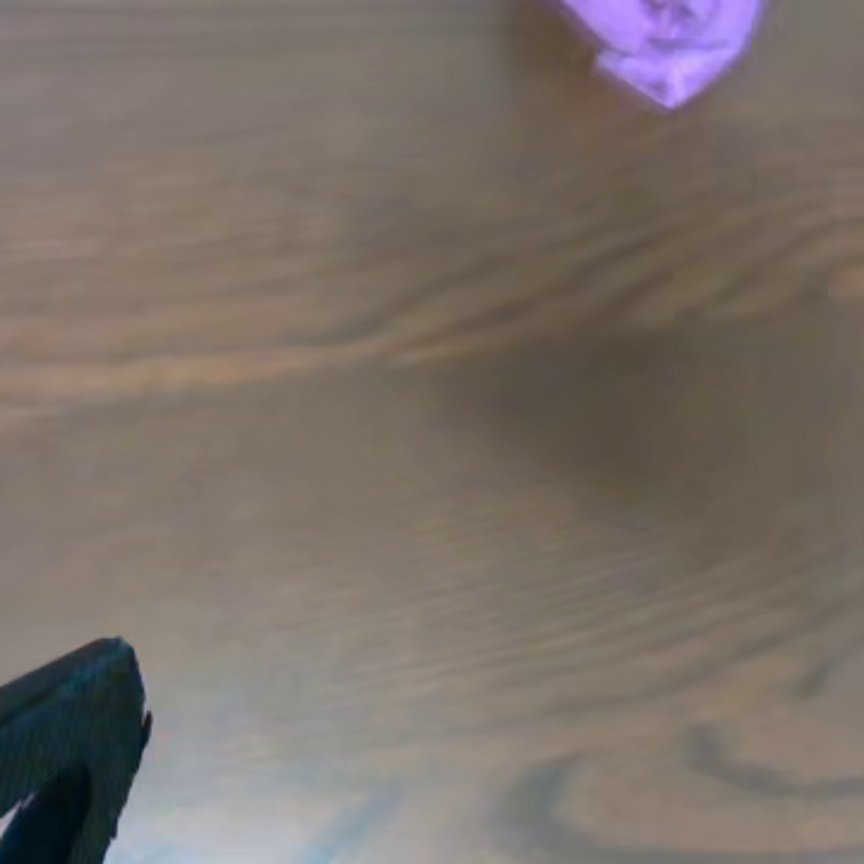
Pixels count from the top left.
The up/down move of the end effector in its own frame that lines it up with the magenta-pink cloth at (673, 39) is 88mm up.
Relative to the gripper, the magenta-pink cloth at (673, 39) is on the right.
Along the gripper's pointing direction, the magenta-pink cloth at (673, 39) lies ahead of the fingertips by 380mm.
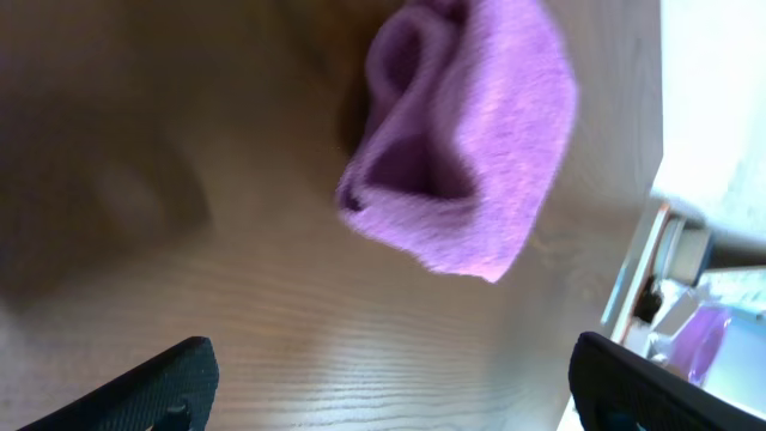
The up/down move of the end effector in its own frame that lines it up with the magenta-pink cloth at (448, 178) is 22mm up.
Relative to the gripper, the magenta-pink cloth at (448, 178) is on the right.
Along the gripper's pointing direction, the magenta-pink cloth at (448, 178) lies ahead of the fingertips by 64mm.
